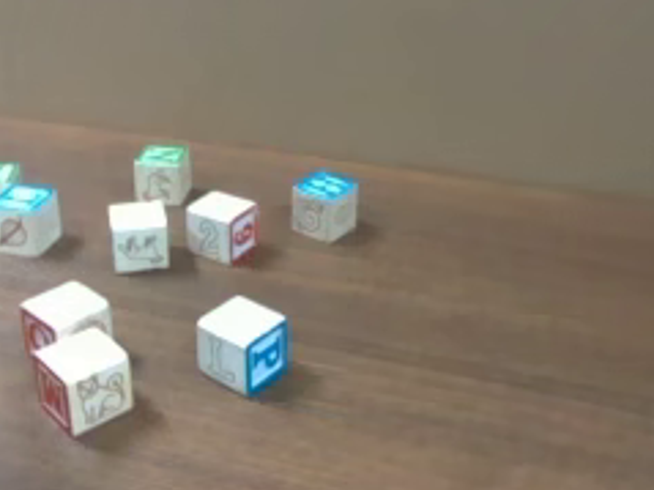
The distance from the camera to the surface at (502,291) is 49.3 cm.
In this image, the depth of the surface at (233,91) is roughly 65.5 cm.
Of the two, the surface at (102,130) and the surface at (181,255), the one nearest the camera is the surface at (181,255).
